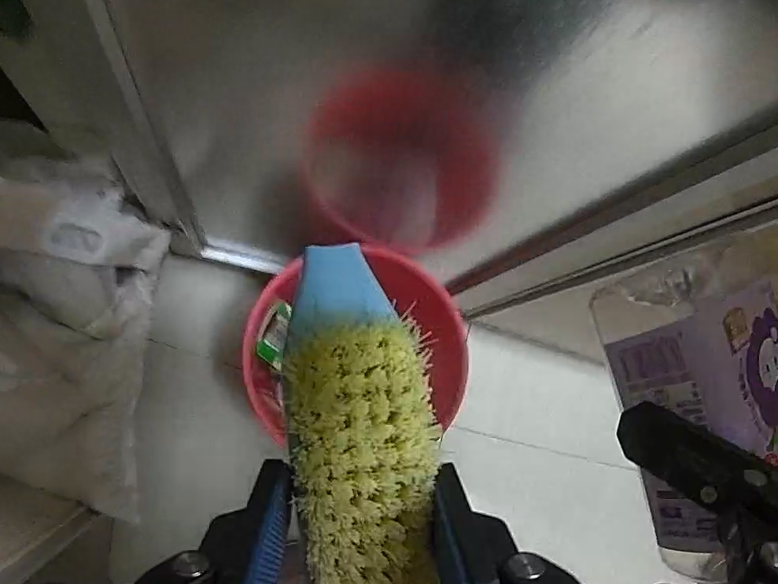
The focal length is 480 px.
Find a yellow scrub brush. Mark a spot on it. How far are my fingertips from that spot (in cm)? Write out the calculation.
Where the fingertips would meet: at (351, 475), depth ≈ 13.1 cm
Yellow scrub brush: at (363, 432), depth ≈ 10.9 cm
Ahead = object depth - fingertip depth = 10.9 - 13.1 = -2.2 cm
Right of the fingertips ≈ 0.3 cm
Down from the fingertips ≈ -1.6 cm
Straight-line distance = √(ahead² + right² + down²) = √((-2.2)² + 0.3² + (-1.6)²) = 2.7 cm
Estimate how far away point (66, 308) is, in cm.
43.2
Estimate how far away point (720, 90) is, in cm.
14.9
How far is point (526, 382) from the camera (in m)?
0.673
